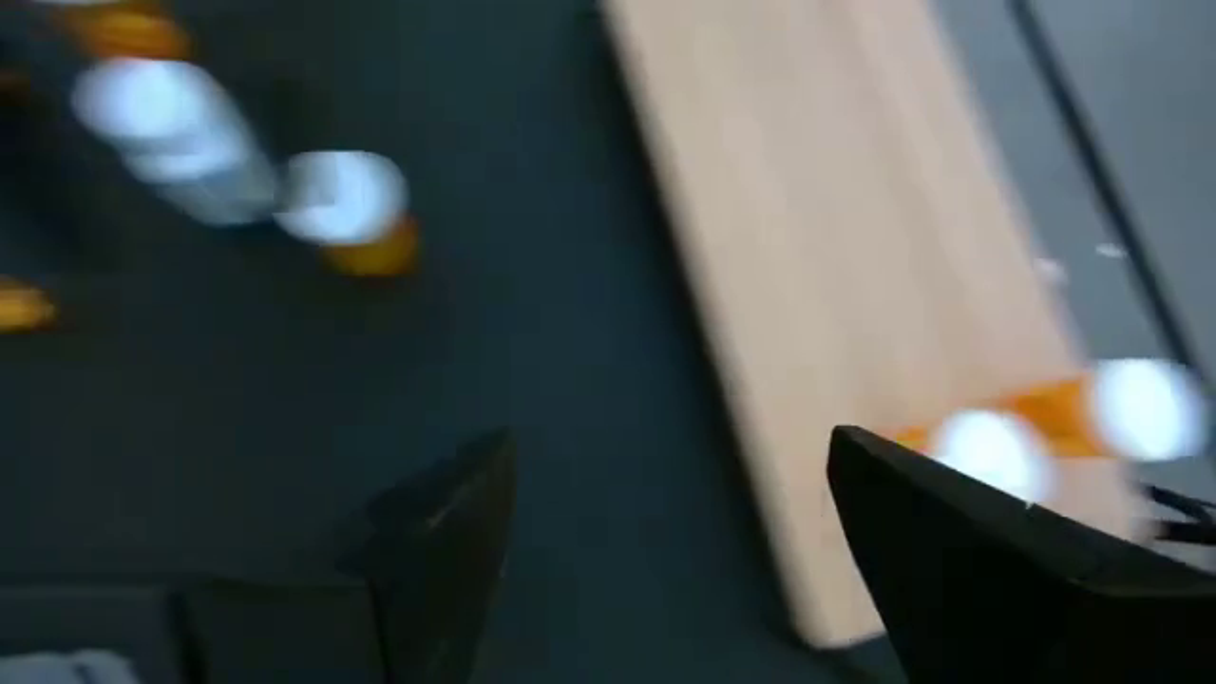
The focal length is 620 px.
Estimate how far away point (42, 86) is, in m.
0.349
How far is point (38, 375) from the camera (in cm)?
31.7
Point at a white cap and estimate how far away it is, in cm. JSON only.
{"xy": [348, 190], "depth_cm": 28.9}
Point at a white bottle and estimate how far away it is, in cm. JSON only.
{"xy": [154, 105], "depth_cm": 26.9}
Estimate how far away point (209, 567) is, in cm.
30.7
